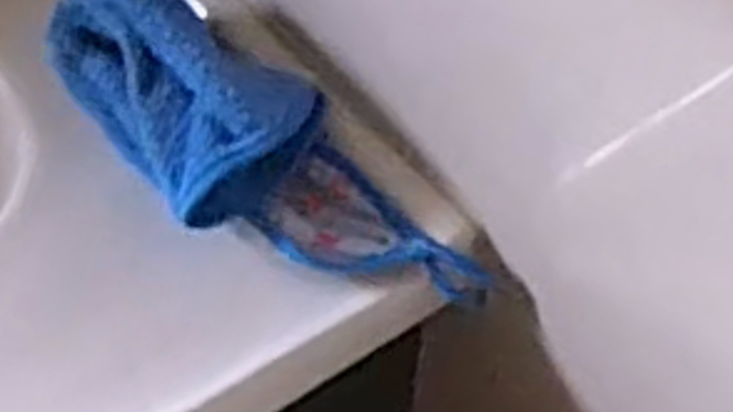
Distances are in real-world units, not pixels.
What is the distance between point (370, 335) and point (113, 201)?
0.15 m

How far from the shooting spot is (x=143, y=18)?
0.68 m

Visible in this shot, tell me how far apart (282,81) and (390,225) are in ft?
0.29

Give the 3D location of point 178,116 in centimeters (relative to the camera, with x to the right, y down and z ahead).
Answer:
(-8.9, -4.3, 66.7)

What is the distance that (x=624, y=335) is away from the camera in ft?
2.07

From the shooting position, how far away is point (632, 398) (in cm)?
64.3

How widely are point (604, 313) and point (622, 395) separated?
1.62 inches

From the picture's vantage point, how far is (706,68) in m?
0.51

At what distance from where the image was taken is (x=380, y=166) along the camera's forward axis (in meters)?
0.68

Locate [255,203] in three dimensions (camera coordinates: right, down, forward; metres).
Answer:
(-0.052, -0.001, 0.657)

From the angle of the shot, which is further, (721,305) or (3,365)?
(3,365)

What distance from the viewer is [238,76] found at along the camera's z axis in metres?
0.67

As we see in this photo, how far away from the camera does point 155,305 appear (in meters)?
0.68

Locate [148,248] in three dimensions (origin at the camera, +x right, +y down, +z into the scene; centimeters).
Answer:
(-10.7, 2.1, 68.8)

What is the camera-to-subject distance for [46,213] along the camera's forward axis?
2.273ft

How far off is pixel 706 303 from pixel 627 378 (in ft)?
0.24

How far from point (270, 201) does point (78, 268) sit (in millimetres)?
105

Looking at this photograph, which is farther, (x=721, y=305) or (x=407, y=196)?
(x=407, y=196)

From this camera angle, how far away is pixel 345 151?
668 millimetres

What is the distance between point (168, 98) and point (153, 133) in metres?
0.02

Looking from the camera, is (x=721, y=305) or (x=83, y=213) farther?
(x=83, y=213)
